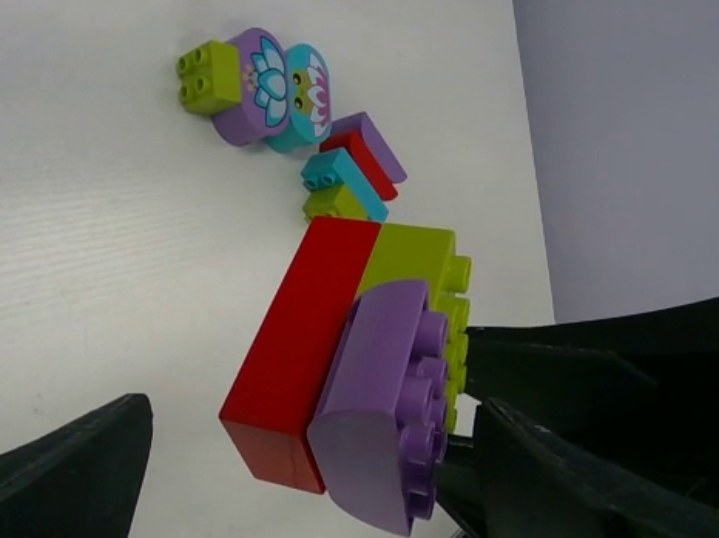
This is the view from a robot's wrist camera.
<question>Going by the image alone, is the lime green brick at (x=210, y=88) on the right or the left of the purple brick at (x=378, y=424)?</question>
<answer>Left.</answer>
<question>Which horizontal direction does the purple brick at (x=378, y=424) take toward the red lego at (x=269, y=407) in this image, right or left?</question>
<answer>Left.</answer>
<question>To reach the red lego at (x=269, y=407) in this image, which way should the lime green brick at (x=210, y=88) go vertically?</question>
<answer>Down.</answer>
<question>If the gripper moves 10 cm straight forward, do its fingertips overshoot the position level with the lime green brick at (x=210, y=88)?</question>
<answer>No.</answer>
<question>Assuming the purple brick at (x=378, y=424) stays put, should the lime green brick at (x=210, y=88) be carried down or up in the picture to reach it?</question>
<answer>Down.</answer>
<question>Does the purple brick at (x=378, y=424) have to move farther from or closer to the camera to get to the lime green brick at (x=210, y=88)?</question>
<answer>Farther.</answer>
